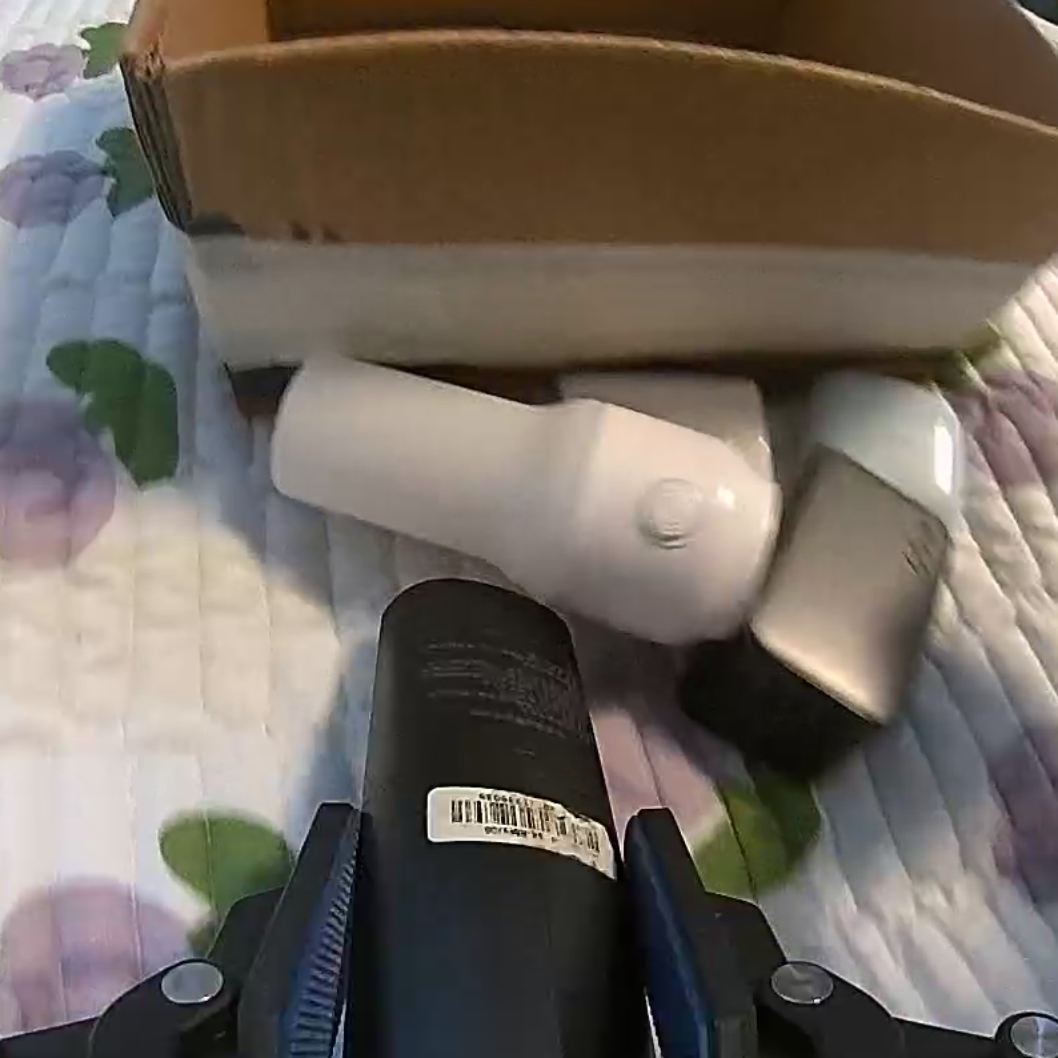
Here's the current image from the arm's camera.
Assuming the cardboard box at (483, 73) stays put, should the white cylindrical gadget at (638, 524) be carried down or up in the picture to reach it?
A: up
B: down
A: up
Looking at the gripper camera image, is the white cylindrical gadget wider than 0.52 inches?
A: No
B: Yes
B: Yes
